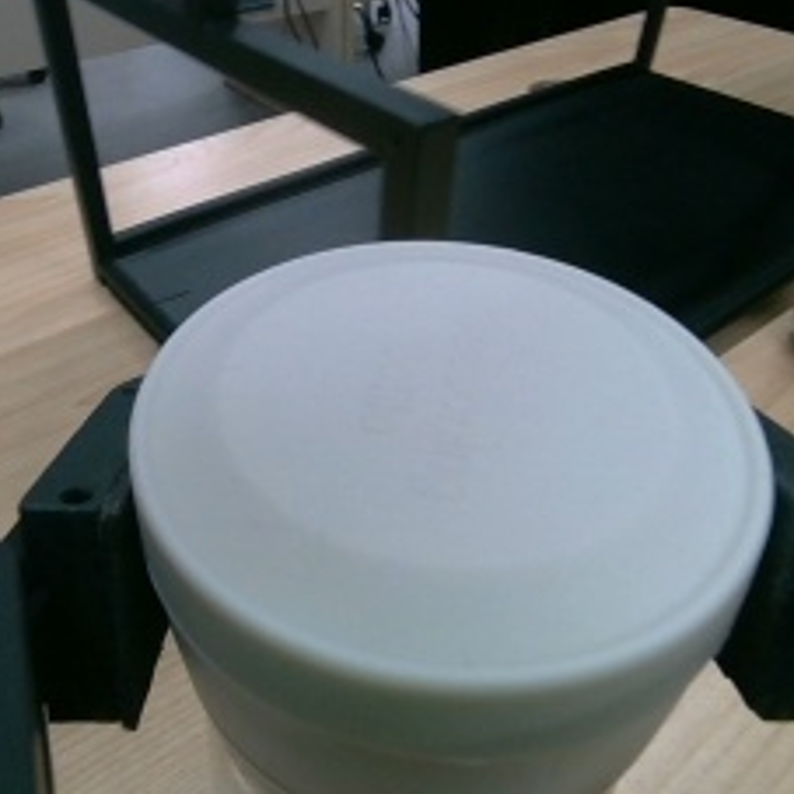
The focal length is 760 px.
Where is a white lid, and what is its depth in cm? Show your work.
Position in the image: (456, 463)
Edges: (142, 500), (772, 482)
Size in pixels = √((772 - 142)² + (500 - 482)²) = 630 px
True size ≈ 5.6 cm
Distance from the camera = focal length × true size / size in pixels = 760 × 5.6 / 630 = 6.8 cm
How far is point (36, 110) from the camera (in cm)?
219.1
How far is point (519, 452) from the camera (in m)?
0.07
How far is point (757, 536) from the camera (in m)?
0.06
